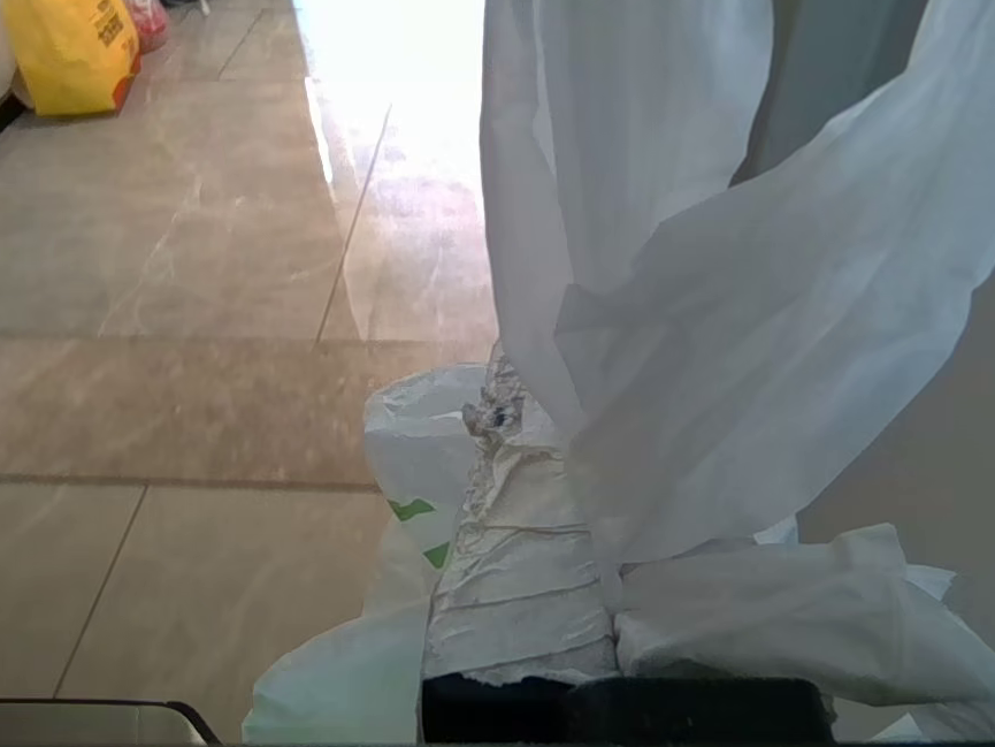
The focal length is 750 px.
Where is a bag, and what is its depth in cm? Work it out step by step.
Pixel: (69, 25)
Edge pixels: (17, 61), (134, 25)
Apparent size = sqrt((134 - 17)**2 + (61 - 25)**2) = 122 px
Physical size ~ 23.7 cm
Depth = focal length * physical size / apparent size = 750 * 23.7 / 122 = 145.7 cm
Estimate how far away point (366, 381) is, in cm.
101.1
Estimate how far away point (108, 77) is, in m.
1.480
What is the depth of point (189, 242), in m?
1.222
